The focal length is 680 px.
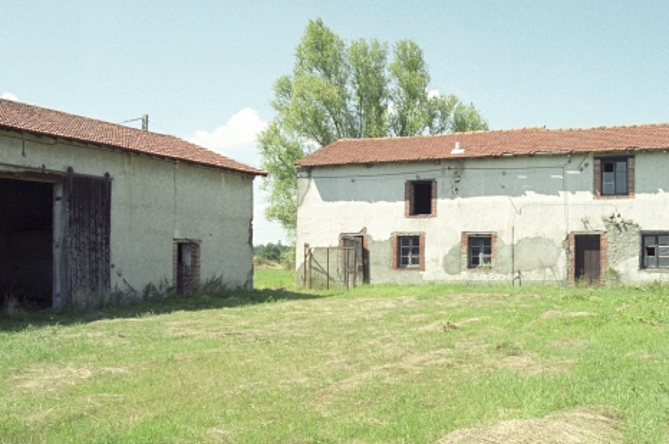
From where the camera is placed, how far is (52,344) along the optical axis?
38.7ft

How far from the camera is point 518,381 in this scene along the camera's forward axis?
802 centimetres

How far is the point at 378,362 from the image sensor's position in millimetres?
9816

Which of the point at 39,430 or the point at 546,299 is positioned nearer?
the point at 39,430

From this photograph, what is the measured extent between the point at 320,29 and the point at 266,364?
34866 millimetres

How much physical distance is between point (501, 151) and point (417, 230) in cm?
461

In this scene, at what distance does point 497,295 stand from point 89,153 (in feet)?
42.0

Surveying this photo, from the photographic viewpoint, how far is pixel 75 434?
645 cm

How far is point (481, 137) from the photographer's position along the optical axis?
28527mm

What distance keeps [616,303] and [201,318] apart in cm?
1056

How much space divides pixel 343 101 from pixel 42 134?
26.7 m

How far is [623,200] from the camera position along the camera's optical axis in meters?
24.1

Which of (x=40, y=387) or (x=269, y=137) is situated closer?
(x=40, y=387)

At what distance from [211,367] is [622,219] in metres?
19.0

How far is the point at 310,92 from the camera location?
4082cm

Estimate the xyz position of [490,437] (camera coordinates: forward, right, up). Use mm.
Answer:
(5729, 1343, -1856)

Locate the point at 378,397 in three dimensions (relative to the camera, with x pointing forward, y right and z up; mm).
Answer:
(7653, 501, -1988)

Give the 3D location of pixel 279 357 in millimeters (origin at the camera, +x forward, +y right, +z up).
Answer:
(10418, -830, -2060)

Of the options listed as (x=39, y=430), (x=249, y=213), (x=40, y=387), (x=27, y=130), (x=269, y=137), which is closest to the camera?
(x=39, y=430)

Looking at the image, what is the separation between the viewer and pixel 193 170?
2232 cm

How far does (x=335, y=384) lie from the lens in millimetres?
8401

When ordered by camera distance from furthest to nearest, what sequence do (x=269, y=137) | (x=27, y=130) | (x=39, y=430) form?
(x=269, y=137)
(x=27, y=130)
(x=39, y=430)

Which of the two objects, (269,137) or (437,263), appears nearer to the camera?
(437,263)
